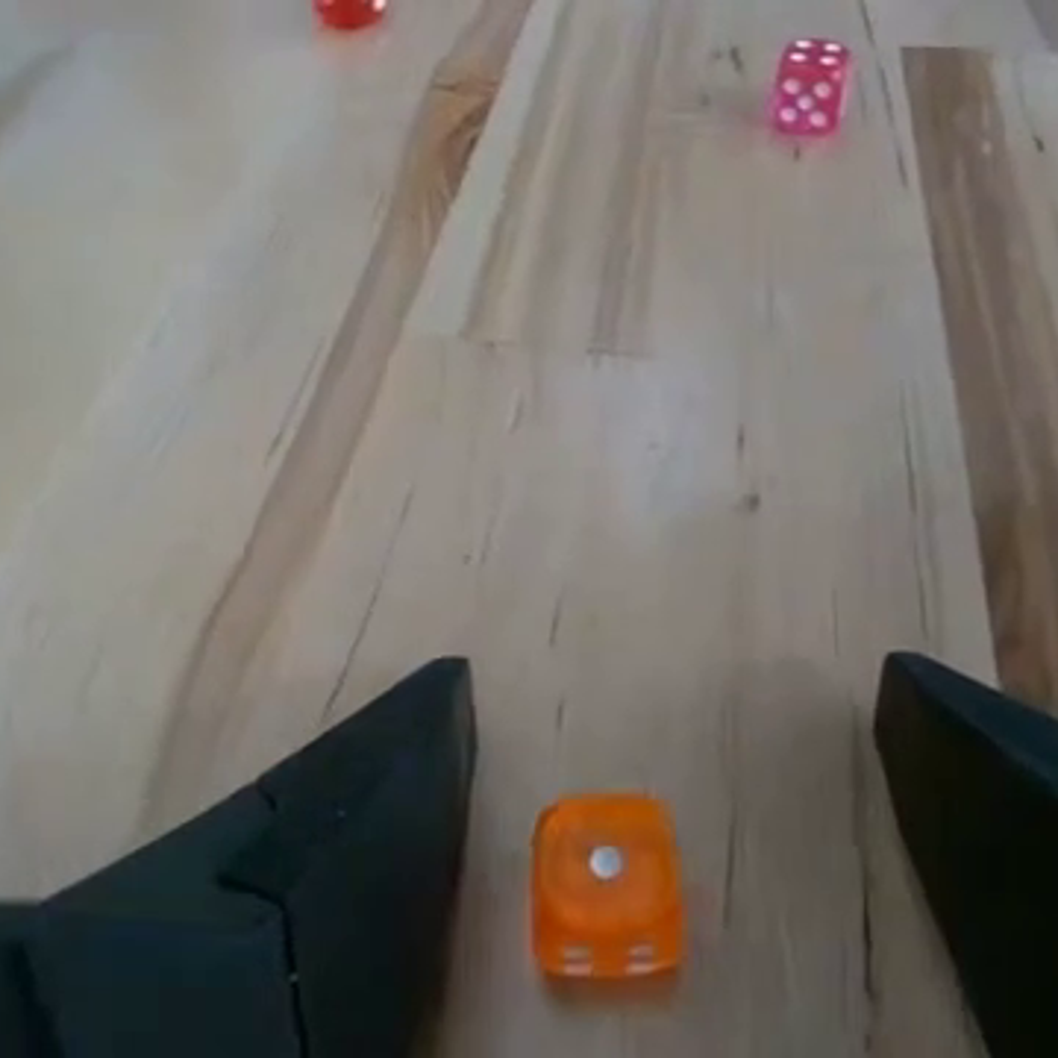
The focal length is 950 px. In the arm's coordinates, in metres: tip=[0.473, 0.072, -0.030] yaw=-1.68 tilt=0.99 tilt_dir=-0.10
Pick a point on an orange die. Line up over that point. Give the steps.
Orange die: pixel (603, 880)
Going straight down, the gripper lands at: (689, 709)
Error right in the picture ≈ -0.010 m
Error up in the picture ≈ -0.023 m
Picture right, in the arm's axes = (cos(yaw), sin(yaw)) = (cos(-1.68), sin(-1.68)) = (-0.109, -0.994)
Picture up, in the arm's axes = (-sin(yaw), cos(yaw)) = (0.994, -0.109)
Move = error right × picture right + error up × picture up = -0.010 × (-0.109, -0.994) + (-0.023) × (0.994, -0.109) = (-0.022, 0.012) m
Target = tip + move = (0.473, 0.072) + (-0.022, 0.012) = (0.451, 0.084) m
Length of the move = √((-0.022)² + 0.012²) = 0.025 m
Lined up to begin with (within 0.02 m)? 0.025 ≥ 0.02, so no
